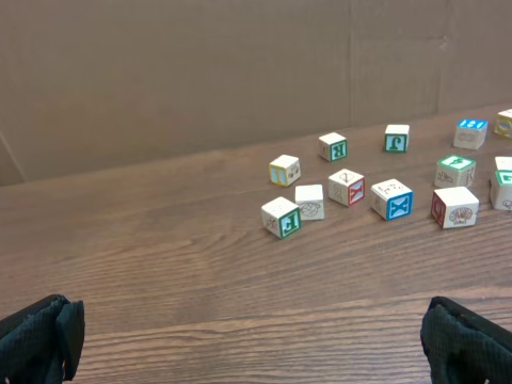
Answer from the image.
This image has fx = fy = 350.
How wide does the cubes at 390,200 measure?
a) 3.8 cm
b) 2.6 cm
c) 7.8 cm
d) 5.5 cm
a
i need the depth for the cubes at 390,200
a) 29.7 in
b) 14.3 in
b
